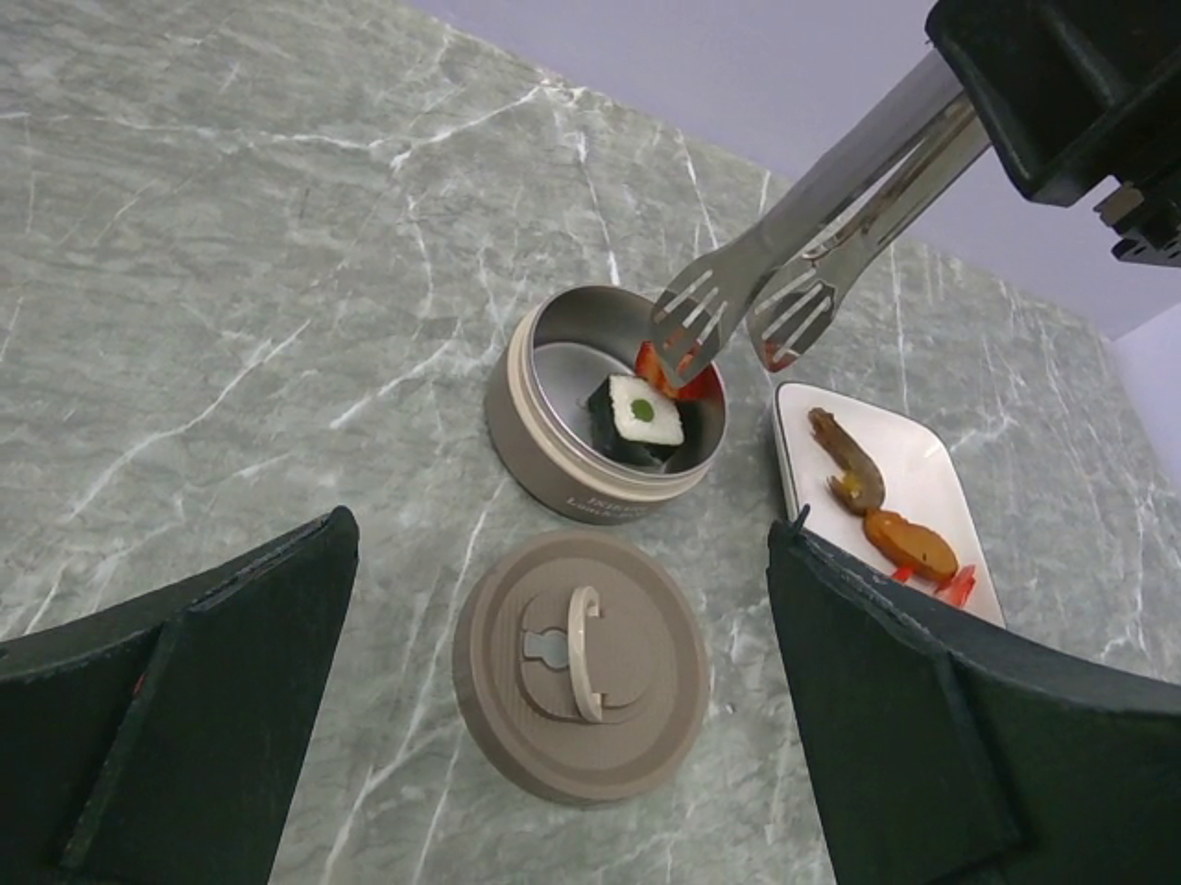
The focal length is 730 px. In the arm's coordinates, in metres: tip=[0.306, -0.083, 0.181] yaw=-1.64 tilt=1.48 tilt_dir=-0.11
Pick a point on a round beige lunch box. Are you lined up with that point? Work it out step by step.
Round beige lunch box: pixel (584, 336)
Going straight down, the gripper lands at: (362, 708)
Error right in the image ~ 0.074 m
Error up in the image ~ 0.197 m
Image right, in the arm's axes = (cos(yaw), sin(yaw)) = (cos(-1.64), sin(-1.64)) = (-0.069, -0.998)
Image up, in the arm's axes = (-sin(yaw), cos(yaw)) = (0.998, -0.069)
Move = error right * image right + error up * image up = 0.074 * (-0.069, -0.998) + 0.197 * (0.998, -0.069) = (0.192, -0.087) m
Goal = tip + move = (0.306, -0.083) + (0.192, -0.087) = (0.498, -0.170) m
Length of the move = sqrt(0.192**2 + (-0.087)**2) = 0.211 m
Lined up (within 0.02 m)? 0.211 >= 0.02, so no
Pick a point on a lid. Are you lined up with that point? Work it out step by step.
Lid: pixel (580, 672)
Going straight down, the gripper lands at: (362, 708)
Error right in the image ~ 0.073 m
Error up in the image ~ 0.016 m
Image right, in the arm's axes = (cos(yaw), sin(yaw)) = (cos(-1.64), sin(-1.64)) = (-0.069, -0.998)
Image up, in the arm's axes = (-sin(yaw), cos(yaw)) = (0.998, -0.069)
Move = error right * image right + error up * image up = 0.073 * (-0.069, -0.998) + 0.016 * (0.998, -0.069) = (0.011, -0.074) m
Goal = tip + move = (0.306, -0.083) + (0.011, -0.074) = (0.317, -0.157) m
Length of the move = sqrt(0.011**2 + (-0.074)**2) = 0.075 m
Lined up (within 0.02 m)? 0.075 >= 0.02, so no
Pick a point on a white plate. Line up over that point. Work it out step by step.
White plate: pixel (925, 489)
Going straight down, the gripper lands at: (362, 708)
Error right in the image ~ 0.331 m
Error up in the image ~ 0.177 m
Image right, in the arm's axes = (cos(yaw), sin(yaw)) = (cos(-1.64), sin(-1.64)) = (-0.069, -0.998)
Image up, in the arm's axes = (-sin(yaw), cos(yaw)) = (0.998, -0.069)
Move = error right * image right + error up * image up = 0.331 * (-0.069, -0.998) + 0.177 * (0.998, -0.069) = (0.154, -0.343) m
Goal = tip + move = (0.306, -0.083) + (0.154, -0.343) = (0.460, -0.426) m
Length of the move = sqrt(0.154**2 + (-0.343)**2) = 0.376 m
Lined up before the move (within 0.02 m)? 0.376 >= 0.02, so no
